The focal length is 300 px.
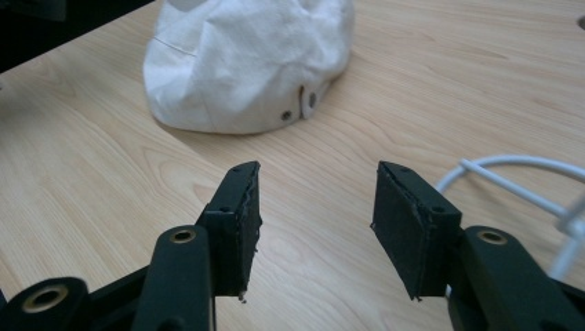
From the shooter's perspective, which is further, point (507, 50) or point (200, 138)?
point (507, 50)

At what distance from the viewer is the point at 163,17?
1.072ft

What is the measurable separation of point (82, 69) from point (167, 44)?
0.483 feet

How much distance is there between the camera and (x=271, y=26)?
215 mm

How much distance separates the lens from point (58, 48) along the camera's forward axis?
40.5cm

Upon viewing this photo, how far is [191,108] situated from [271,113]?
0.063 m

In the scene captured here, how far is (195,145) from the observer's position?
255 mm

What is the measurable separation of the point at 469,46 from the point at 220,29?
0.830 ft

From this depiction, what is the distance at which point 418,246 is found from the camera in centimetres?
7.5

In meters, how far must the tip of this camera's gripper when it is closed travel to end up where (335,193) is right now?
0.100

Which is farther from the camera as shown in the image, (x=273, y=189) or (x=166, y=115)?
(x=166, y=115)

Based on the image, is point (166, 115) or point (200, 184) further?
point (166, 115)

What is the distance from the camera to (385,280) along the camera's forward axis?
0.169 metres

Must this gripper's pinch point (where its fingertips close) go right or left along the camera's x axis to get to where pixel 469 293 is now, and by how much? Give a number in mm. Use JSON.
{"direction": "right", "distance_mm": 30}

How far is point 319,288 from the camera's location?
6.71 inches

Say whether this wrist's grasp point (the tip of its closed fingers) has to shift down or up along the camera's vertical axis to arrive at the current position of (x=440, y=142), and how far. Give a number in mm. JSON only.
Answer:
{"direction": "up", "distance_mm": 24}

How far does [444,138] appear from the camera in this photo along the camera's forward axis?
231 mm

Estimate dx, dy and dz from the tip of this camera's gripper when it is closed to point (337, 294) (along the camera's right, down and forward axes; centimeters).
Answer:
(1.7, 6.6, 5.5)

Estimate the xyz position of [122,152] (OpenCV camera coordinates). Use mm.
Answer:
(-148, -11, 260)

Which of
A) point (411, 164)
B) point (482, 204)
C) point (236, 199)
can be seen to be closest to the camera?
point (236, 199)

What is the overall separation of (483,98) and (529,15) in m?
0.166

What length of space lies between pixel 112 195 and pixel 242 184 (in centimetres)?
19.1

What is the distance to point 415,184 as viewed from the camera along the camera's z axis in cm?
8.4

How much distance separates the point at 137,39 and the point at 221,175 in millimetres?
285

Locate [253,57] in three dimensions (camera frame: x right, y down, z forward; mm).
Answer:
(-28, -78, 215)

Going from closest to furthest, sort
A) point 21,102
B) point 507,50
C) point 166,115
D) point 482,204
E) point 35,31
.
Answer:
1. point 482,204
2. point 166,115
3. point 507,50
4. point 21,102
5. point 35,31

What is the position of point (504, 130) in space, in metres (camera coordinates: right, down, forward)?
(0.164, -0.027, 0.230)
